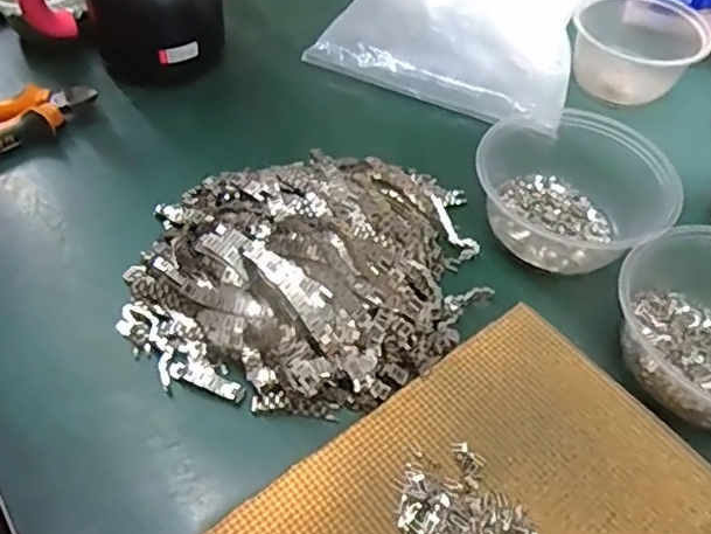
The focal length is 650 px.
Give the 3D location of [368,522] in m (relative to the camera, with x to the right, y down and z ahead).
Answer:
(0.007, 0.139, 0.359)

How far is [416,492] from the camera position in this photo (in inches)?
14.43

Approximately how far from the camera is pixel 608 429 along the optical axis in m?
0.406

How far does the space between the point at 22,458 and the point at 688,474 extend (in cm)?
38.6

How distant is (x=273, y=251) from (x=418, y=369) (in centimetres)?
11.8

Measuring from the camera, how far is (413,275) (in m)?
0.431

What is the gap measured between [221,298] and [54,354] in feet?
0.379

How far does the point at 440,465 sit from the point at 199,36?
0.419m

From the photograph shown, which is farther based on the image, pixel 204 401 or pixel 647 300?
pixel 647 300

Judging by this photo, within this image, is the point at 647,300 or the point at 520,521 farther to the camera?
the point at 647,300

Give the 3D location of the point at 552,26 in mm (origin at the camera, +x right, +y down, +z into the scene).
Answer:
(183, -224, 620)

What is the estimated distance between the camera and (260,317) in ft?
1.310

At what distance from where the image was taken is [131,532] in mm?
350

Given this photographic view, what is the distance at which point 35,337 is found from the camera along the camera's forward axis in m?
0.417

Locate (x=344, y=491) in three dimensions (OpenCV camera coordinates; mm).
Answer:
(-6, 125, 368)

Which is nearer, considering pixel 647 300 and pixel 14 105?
pixel 647 300

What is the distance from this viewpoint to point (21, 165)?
0.520 m

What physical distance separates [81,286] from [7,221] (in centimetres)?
8.7

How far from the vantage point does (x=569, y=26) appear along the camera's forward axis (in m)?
0.612

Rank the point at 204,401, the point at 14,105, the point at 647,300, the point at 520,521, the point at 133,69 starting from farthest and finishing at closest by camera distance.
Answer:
the point at 133,69, the point at 14,105, the point at 647,300, the point at 204,401, the point at 520,521

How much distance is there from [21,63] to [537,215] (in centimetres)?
49.1

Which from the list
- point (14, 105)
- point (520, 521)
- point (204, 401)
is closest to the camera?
point (520, 521)

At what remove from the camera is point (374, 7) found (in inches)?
25.68
